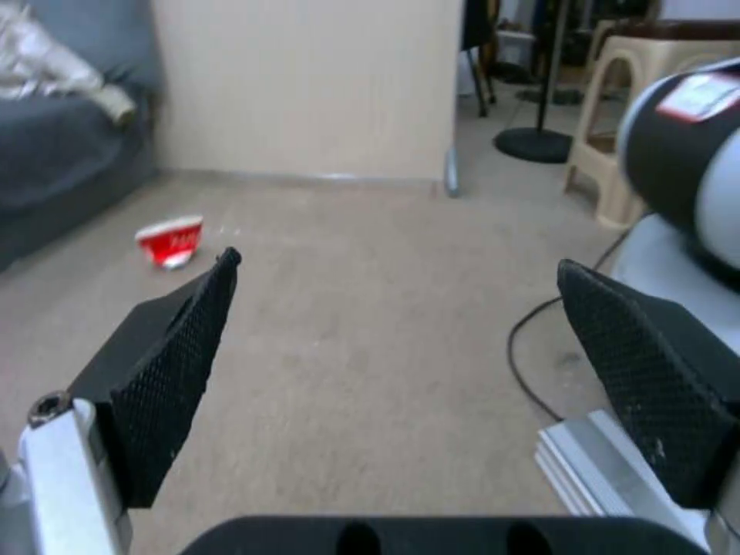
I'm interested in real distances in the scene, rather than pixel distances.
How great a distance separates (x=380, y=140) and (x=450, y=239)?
463 millimetres

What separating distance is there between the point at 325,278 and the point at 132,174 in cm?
86.7

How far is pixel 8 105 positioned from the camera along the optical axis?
970mm

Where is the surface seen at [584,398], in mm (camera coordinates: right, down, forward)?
(371, 151, 642)

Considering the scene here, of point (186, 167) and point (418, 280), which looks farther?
point (186, 167)

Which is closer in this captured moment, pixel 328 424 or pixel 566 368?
pixel 328 424

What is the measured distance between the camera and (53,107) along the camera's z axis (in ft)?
3.354

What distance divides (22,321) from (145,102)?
77.6 cm

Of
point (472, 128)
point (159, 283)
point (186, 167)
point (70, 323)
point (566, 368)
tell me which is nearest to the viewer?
point (566, 368)

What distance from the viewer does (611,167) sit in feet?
3.734

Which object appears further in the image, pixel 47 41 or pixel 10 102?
pixel 47 41

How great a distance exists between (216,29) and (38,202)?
0.687 meters

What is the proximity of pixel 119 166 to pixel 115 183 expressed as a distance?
0.139 feet

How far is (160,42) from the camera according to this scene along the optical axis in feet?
4.346

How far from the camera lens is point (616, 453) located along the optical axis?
20.53 inches

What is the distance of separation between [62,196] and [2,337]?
0.408m

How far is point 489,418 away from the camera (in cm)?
60.8

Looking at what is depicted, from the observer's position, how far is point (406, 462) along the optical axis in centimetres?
54.2

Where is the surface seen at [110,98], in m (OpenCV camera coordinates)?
(-0.824, -0.438, 1.170)

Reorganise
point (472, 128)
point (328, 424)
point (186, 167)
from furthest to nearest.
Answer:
point (472, 128) → point (186, 167) → point (328, 424)

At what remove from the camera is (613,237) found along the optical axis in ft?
3.667

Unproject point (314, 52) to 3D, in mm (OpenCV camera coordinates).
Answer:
(-196, -599, 1294)

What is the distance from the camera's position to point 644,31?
102.3cm
